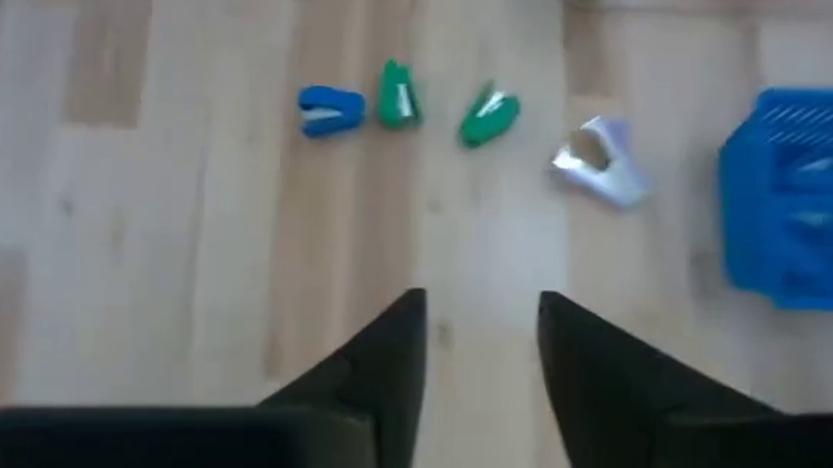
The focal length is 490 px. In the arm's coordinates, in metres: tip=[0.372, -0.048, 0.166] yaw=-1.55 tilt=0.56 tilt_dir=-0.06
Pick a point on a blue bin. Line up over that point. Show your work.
Blue bin: at (820, 155)
Spot straight below the gripper: (440, 318)
Offset right in the picture ≈ 0.234 m
Offset up in the picture ≈ 0.101 m
Picture right, in the arm's axes = (cos(yaw), sin(yaw)) = (cos(-1.55), sin(-1.55)) = (0.021, -1.000)
Picture up, in the arm's axes = (-sin(yaw), cos(yaw)) = (1.000, 0.021)
Move = offset right × picture right + offset up × picture up = 0.234 × (0.021, -1.000) + 0.101 × (1.000, 0.021) = (0.106, -0.232) m
Target = tip + move = (0.372, -0.048) + (0.106, -0.232) = (0.478, -0.280) m
Distance to move = √(0.106² + (-0.232)²) = 0.255 m
Lined up already (within 0.02 m)? 0.255 ≥ 0.02, so no
